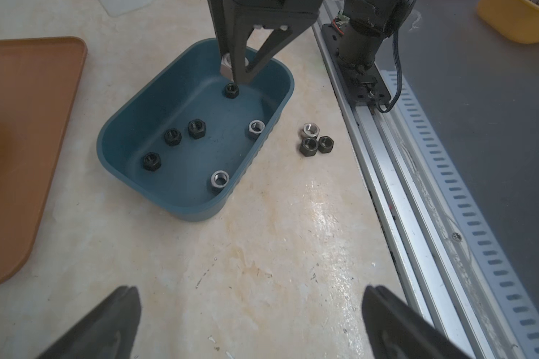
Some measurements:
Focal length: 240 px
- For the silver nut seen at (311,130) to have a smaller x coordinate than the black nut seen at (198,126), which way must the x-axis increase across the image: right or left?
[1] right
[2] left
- 2
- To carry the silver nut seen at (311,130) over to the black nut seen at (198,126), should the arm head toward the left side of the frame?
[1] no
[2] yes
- 2
